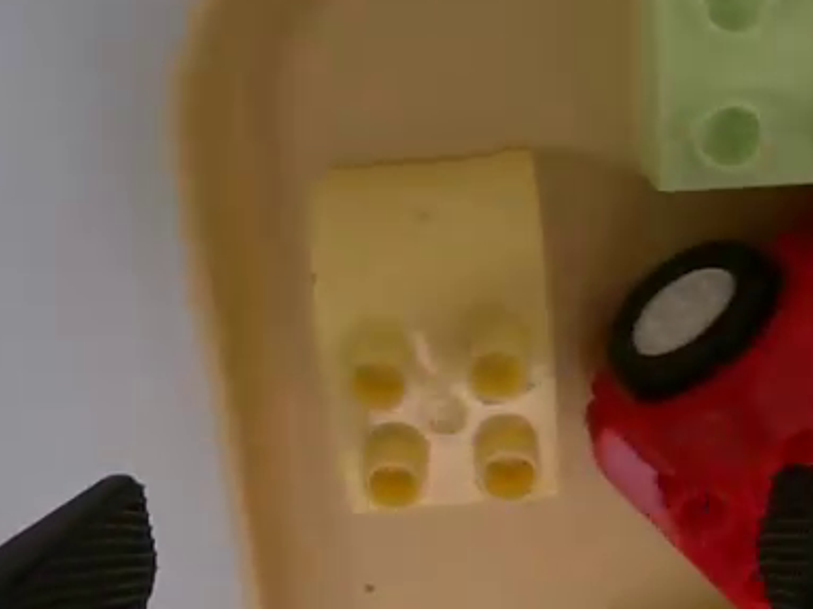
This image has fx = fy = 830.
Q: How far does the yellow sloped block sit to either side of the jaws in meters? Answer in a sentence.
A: That's 0.003 meters to the left.
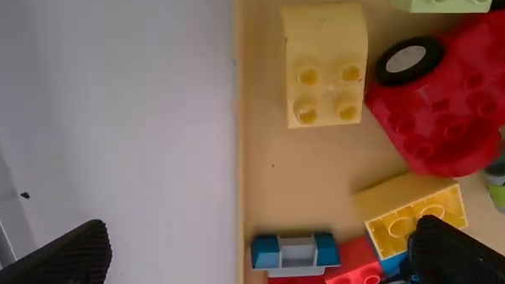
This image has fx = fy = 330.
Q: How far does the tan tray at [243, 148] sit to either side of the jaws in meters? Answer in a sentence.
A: That's 0.009 meters to the left.
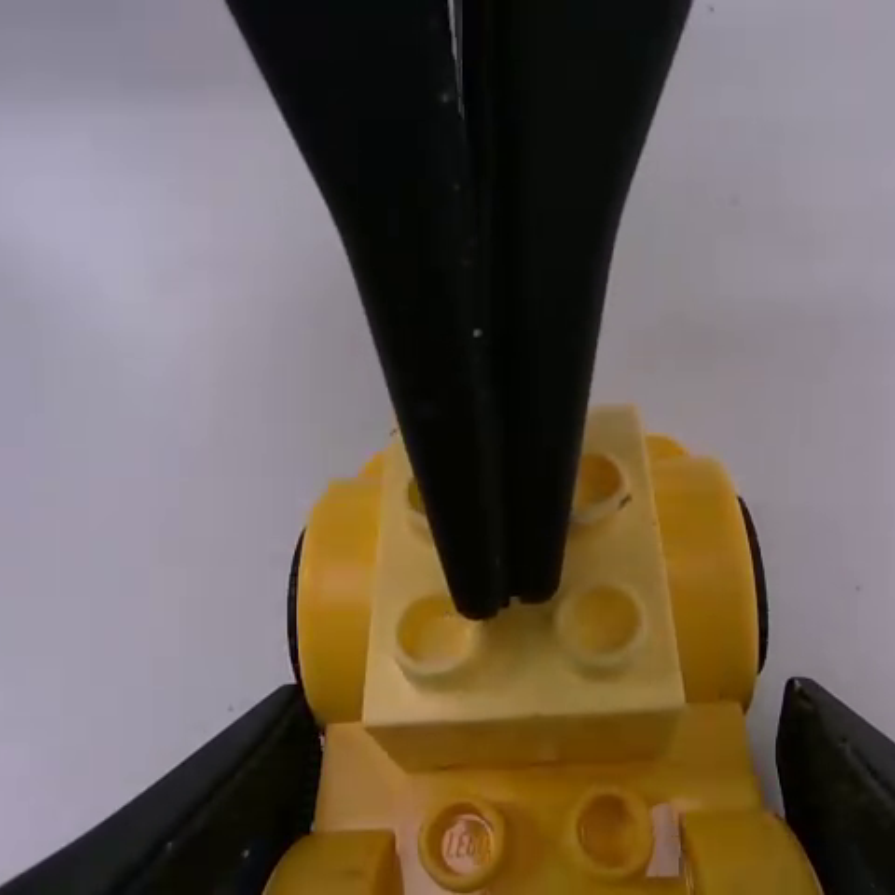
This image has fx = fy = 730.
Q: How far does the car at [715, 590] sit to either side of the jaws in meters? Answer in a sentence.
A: That's 0.019 meters to the right.
